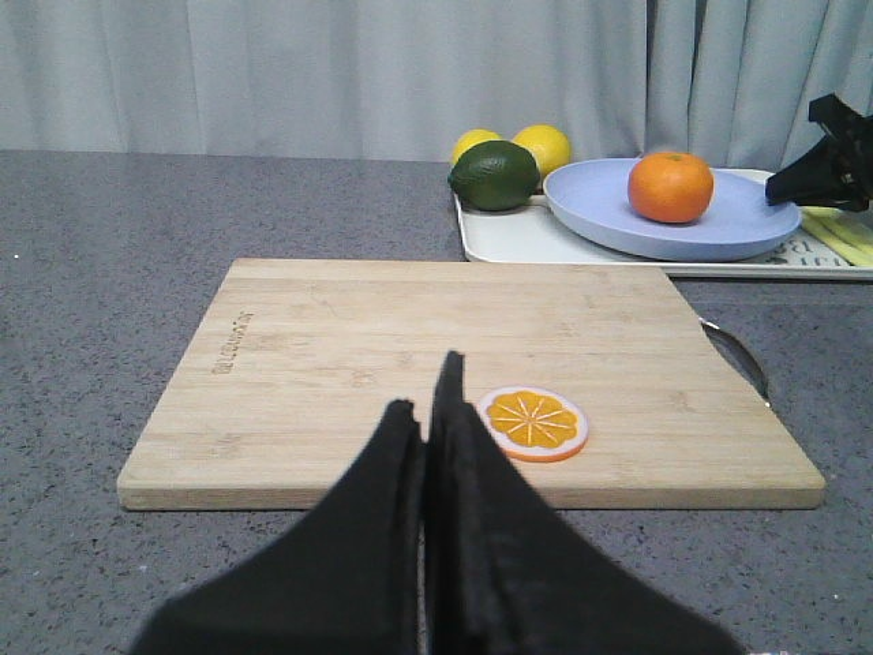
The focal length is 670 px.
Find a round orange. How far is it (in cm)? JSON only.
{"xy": [671, 184], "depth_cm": 59.7}
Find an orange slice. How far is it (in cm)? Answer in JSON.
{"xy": [532, 422], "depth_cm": 34.3}
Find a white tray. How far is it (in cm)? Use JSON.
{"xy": [525, 235], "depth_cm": 61.7}
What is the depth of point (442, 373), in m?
0.133
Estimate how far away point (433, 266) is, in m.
0.510
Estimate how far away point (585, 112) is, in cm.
80.4
